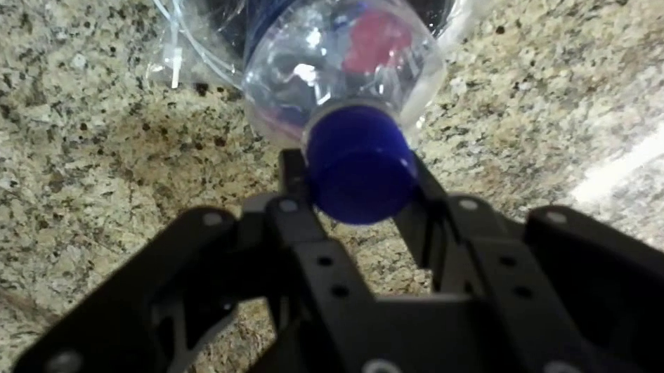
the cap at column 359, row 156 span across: 29 mm
